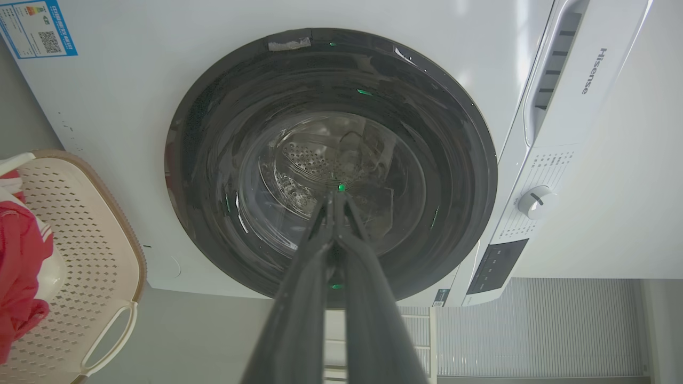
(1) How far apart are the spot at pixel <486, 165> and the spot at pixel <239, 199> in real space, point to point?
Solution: Roughly 39.4 cm.
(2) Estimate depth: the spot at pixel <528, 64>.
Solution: It's roughly 32.6 cm from the lens.
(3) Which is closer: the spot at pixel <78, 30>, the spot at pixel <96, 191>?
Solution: The spot at pixel <78, 30> is closer.
